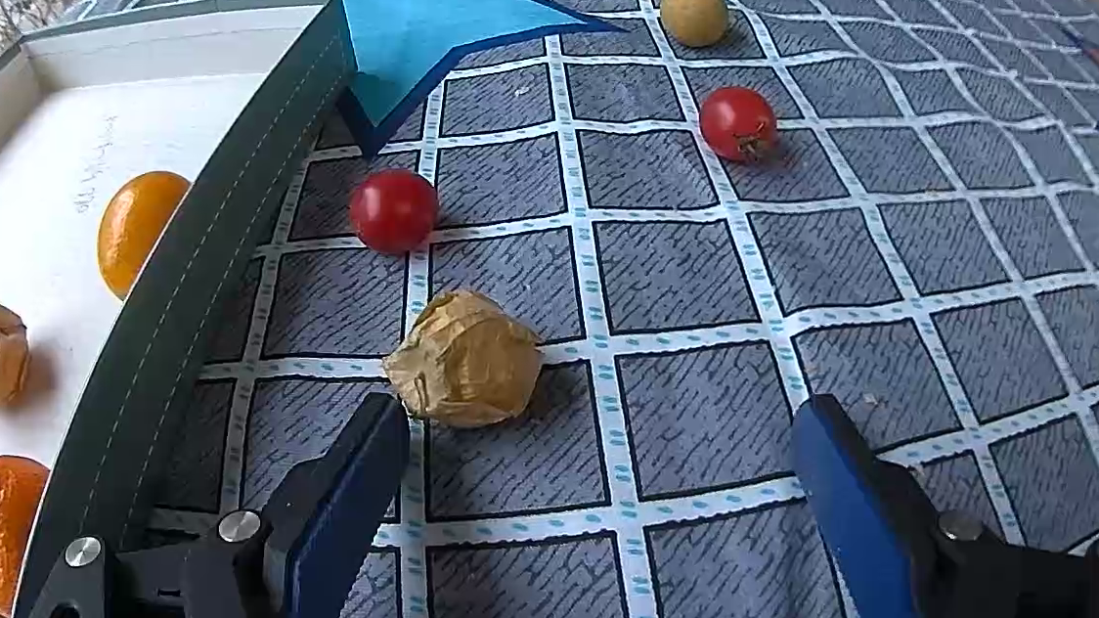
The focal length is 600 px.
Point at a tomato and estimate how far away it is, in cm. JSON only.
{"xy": [394, 208], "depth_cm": 14.0}
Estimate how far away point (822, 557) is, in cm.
10.2
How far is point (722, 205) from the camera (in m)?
0.164
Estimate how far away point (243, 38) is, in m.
0.192
